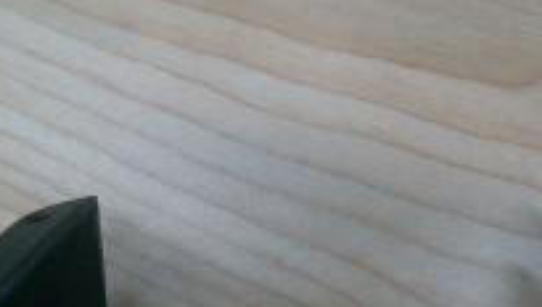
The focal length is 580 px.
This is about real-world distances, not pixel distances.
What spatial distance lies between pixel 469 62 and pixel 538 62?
15mm

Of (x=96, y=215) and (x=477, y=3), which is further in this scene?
(x=477, y=3)

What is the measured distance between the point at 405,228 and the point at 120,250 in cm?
5.4

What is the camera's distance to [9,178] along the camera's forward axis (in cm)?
11.6

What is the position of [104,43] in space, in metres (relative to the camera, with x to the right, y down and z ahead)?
(-0.038, -0.025, 0.134)

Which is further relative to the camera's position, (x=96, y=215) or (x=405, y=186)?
(x=405, y=186)

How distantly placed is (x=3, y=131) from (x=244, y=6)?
0.061 meters

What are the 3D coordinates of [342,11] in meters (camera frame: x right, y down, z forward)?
(0.017, -0.033, 0.138)

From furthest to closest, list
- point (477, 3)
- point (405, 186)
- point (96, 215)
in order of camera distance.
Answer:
point (477, 3) → point (405, 186) → point (96, 215)

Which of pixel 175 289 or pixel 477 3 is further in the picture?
pixel 477 3

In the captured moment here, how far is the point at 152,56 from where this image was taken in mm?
132

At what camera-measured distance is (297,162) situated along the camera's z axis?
11.6 cm

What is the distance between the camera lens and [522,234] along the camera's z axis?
0.106 metres

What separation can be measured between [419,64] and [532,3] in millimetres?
34

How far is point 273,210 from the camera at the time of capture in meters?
0.110

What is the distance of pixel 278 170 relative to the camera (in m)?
0.115

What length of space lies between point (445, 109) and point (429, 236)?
3.0 centimetres

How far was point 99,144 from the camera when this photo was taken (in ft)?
0.393

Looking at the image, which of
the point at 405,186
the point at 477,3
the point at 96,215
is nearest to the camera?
the point at 96,215

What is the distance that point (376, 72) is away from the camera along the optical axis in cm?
12.8

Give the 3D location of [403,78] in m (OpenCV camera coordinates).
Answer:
(0.029, -0.016, 0.127)

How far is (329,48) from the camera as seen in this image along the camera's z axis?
0.132m

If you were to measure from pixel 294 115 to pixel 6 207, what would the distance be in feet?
0.199
